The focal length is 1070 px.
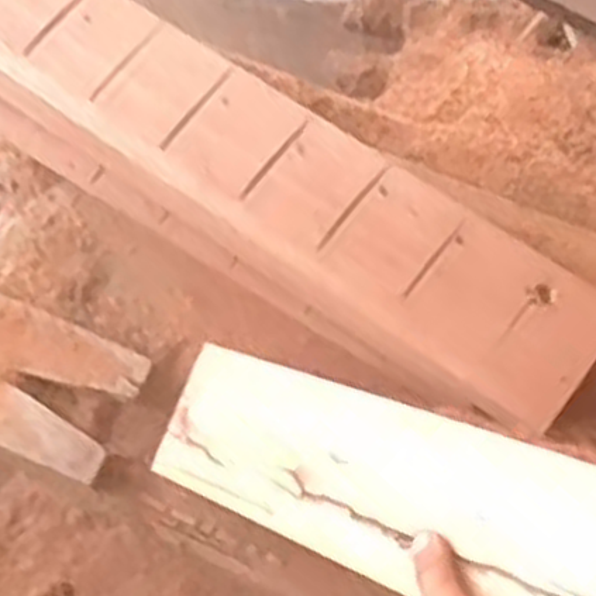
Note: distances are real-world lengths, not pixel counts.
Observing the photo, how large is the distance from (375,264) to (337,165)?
84 millimetres

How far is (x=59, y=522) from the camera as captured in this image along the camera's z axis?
149.4 centimetres

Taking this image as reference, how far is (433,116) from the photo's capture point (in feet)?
3.25

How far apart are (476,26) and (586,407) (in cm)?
58.6

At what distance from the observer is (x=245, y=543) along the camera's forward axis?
0.84 metres

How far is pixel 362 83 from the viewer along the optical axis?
1.26 m

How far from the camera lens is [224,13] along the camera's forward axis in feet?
4.75

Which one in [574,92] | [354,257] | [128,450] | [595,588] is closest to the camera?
[595,588]

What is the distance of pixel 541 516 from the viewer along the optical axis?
0.59 metres

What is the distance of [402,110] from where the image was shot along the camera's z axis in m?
1.03

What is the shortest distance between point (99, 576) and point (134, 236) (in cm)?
68.6

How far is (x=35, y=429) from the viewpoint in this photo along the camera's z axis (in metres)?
0.88

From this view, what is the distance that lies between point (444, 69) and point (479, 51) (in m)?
0.04

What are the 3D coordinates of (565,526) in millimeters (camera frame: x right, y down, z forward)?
(147, 125, 572)

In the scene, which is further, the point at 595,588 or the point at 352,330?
the point at 352,330

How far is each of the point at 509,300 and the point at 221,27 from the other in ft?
2.64

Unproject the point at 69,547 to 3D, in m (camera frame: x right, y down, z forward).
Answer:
(-0.318, 0.347, 1.485)

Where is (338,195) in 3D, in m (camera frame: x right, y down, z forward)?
(0.031, -0.076, 0.811)

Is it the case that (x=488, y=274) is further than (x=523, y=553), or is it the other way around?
(x=488, y=274)

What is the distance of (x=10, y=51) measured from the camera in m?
0.91

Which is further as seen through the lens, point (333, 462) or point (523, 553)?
point (333, 462)

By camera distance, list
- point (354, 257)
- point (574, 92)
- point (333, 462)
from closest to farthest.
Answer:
point (333, 462) → point (354, 257) → point (574, 92)

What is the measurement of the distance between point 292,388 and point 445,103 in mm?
371
